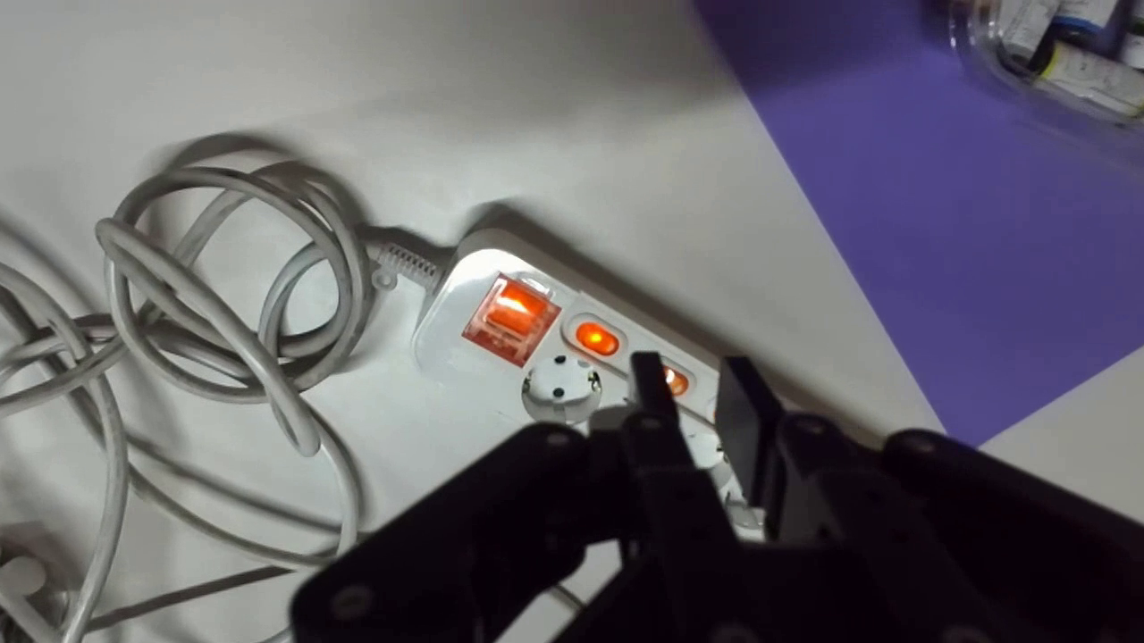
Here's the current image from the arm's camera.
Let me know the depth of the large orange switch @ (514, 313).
Roughly 29.3 centimetres from the viewpoint.
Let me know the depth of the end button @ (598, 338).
Roughly 30.3 centimetres from the viewpoint.
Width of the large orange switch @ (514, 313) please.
Probably around 3.2 centimetres.
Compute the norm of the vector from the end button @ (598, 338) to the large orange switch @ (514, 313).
I'd say 4.1 centimetres.
